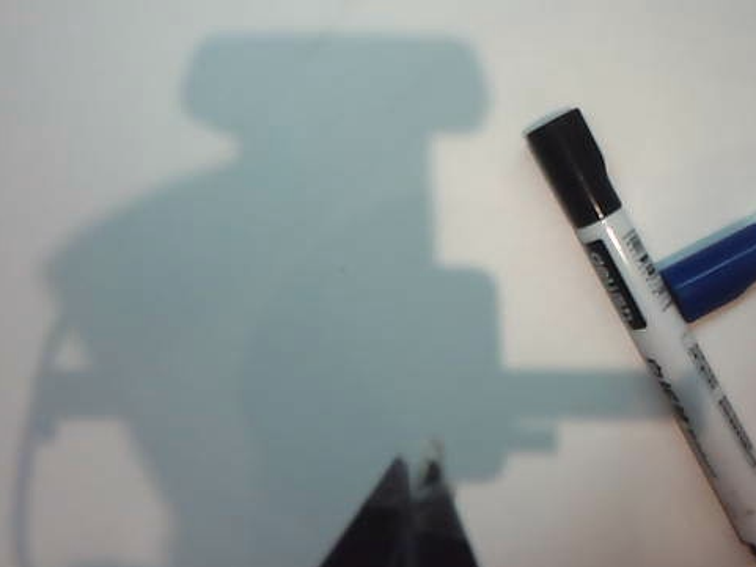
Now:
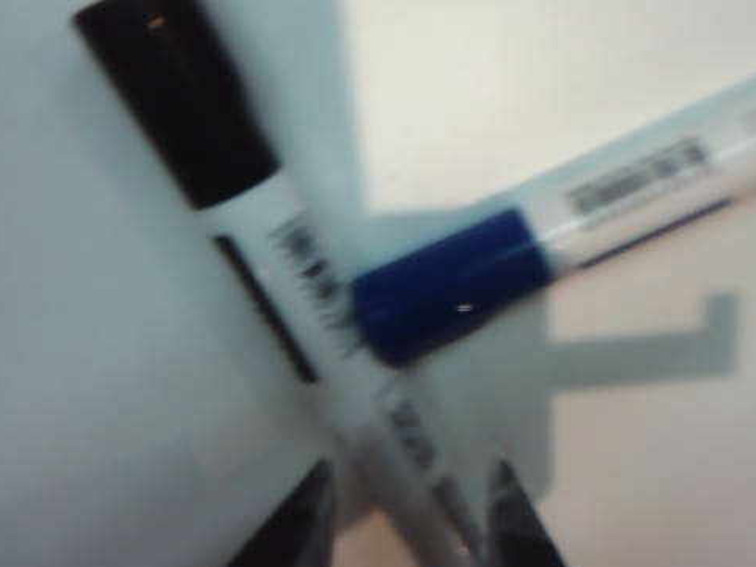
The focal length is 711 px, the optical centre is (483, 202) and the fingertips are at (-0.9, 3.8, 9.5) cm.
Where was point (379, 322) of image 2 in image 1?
[682, 289]
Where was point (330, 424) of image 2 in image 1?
[652, 354]
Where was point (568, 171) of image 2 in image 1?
out of view
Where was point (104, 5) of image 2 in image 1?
[544, 127]
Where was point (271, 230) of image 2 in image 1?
[620, 237]
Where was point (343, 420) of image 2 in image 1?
[661, 351]
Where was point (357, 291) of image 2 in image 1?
[663, 275]
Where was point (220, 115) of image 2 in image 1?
[593, 177]
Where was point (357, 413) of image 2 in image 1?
[669, 347]
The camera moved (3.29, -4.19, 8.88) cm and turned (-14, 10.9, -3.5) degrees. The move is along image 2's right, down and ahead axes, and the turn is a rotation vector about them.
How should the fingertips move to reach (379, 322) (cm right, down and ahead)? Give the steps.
Match in image 1: (682, 289)
Lens distortion: small
Without the rotation = (682, 289) rotated by (14, -10.9, 3.5) degrees = (541, 122)
Parallax in y = 122 - 322 = -200 px
Pixels from centre = 122 - 202 = -80 px
Depth = (focal length * move down - pixels from centre * move ahead) / parallax = (711 * (-4.19) - (-80) * 8.88) / (-200) = (-2979.09 - (-710.4)) / (-200) = -2268.69 / (-200) = 11.3 cm
Right of the camera = (x - centre x) * depth / focal length = (379 - 483) * 11.3 / 711 = -1.7 cm
Down from the camera = (y - centre y) * depth / focal length = (322 - 202) * 11.3 / 711 = 1.9 cm
From the fingertips = (right, down, depth) - fingertips = (-1.7, 1.9, 11.3) - (-0.9, 3.8, 9.5) = (-0.8, -1.9, 1.8) cm
Would closing now pinch that exact spot? no
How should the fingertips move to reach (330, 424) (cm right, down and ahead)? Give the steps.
Match in image 1: (652, 354)
Lens distortion: small
Without the rotation = (652, 354) rotated by (14, -10.9, 3.5) degrees = (507, 182)
Parallax in y = 182 - 424 = -242 px
Pixels from centre = 182 - 202 = -20 px
Depth = (focal length * move down - pixels from centre * move ahead) / parallax = (711 * (-4.19) - (-20) * 8.88) / (-242) = (-2979.09 - (-177.6)) / (-242) = -2801.49 / (-242) = 11.6 cm
Right of the camera = (x - centre x) * depth / focal length = (330 - 483) * 11.6 / 711 = -2.5 cm
Down from the camera = (y - centre y) * depth / focal length = (424 - 202) * 11.6 / 711 = 3.6 cm
From the fingertips = (right, down, depth) - fingertips = (-2.5, 3.6, 11.6) - (-0.9, 3.8, 9.5) = (-1.6, -0.2, 2.1) cm
Would closing now pinch that exact spot? no
